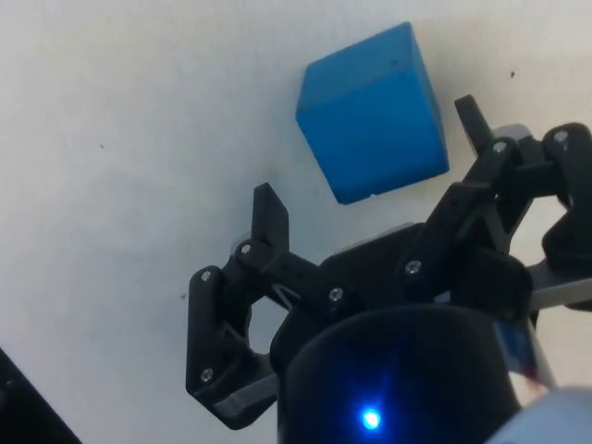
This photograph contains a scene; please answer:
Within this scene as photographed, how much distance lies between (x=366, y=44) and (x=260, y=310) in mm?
189

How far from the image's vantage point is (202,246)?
34.0cm

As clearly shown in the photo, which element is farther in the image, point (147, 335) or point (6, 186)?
point (147, 335)

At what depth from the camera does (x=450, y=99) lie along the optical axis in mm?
264

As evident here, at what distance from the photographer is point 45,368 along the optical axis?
1.439ft

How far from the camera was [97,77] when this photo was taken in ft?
0.92

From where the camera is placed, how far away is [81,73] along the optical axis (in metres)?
0.28

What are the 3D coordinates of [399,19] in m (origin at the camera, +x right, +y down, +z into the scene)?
(0.044, -0.092, 0.246)

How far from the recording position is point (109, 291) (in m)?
0.38

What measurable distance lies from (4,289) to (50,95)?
0.16m

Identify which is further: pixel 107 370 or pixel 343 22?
pixel 107 370

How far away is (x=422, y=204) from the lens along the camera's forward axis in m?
0.30

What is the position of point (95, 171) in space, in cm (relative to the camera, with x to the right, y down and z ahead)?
(-11.3, -3.4, 31.6)

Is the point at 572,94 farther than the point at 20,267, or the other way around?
the point at 20,267

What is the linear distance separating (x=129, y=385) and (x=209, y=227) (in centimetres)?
18.0

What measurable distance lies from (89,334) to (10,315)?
57mm

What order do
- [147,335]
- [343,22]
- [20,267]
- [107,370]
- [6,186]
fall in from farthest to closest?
[107,370] > [147,335] > [20,267] > [6,186] > [343,22]

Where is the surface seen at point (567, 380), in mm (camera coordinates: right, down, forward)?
(176, 97, 371)

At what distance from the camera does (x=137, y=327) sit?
0.40 m

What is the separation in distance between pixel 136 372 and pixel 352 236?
0.698 ft

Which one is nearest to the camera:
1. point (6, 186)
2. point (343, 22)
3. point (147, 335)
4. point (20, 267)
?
point (343, 22)

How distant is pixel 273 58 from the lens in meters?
0.26

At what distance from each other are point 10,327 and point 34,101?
0.644ft
